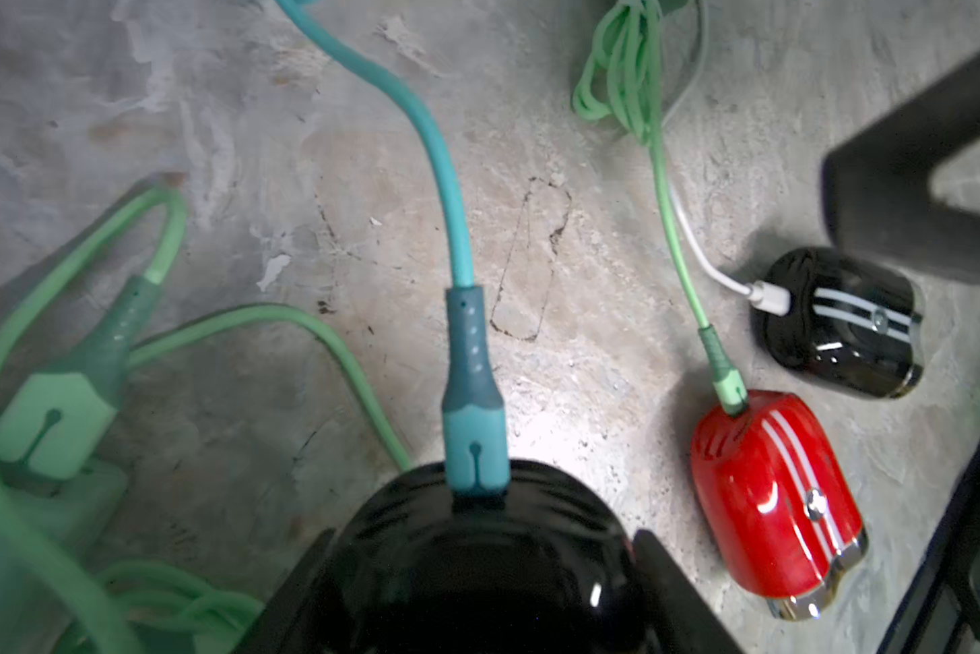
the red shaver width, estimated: 2.0 inches.
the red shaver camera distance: 6.1 inches.
